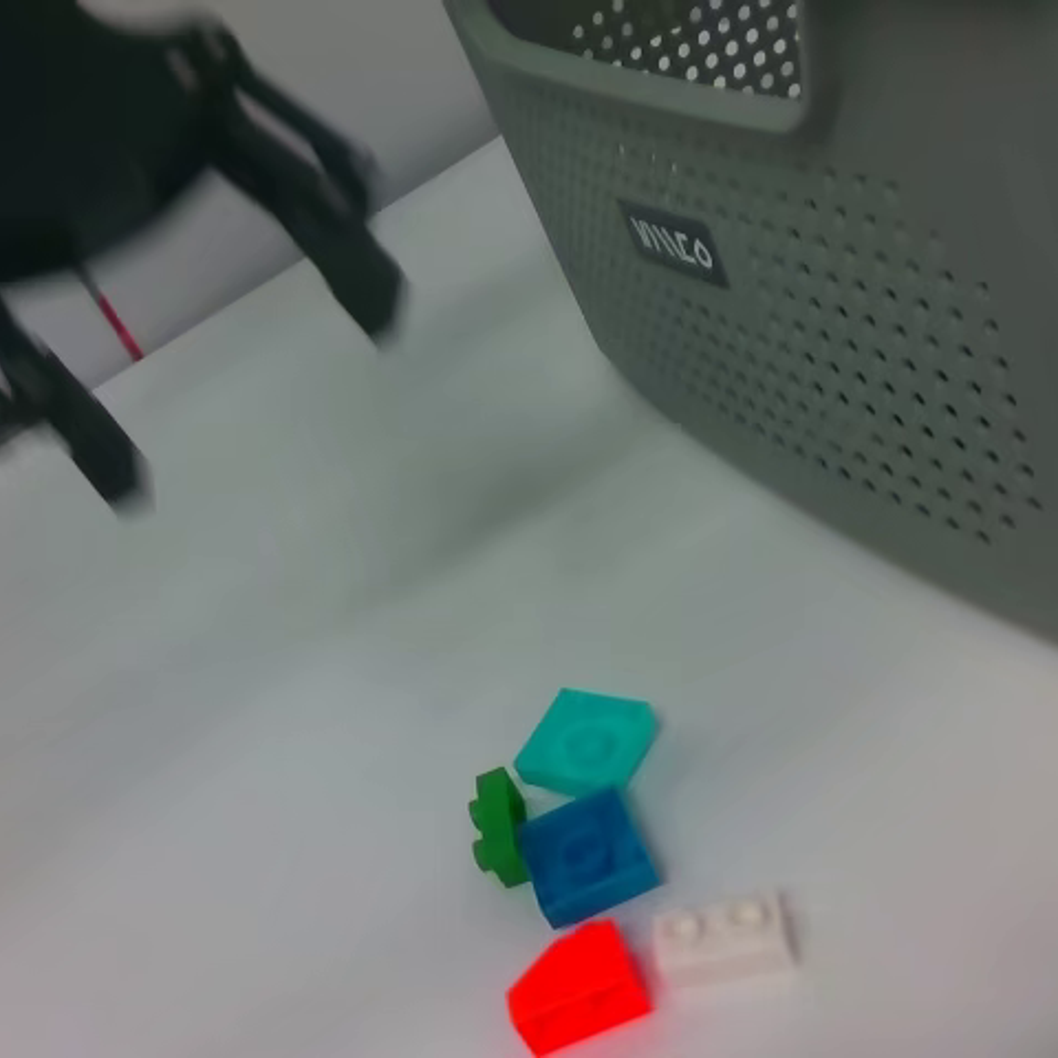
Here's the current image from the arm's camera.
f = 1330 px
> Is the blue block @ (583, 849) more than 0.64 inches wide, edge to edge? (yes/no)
Yes.
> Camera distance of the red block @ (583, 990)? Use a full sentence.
The distance from the camera to the red block @ (583, 990) is 12.8 inches.
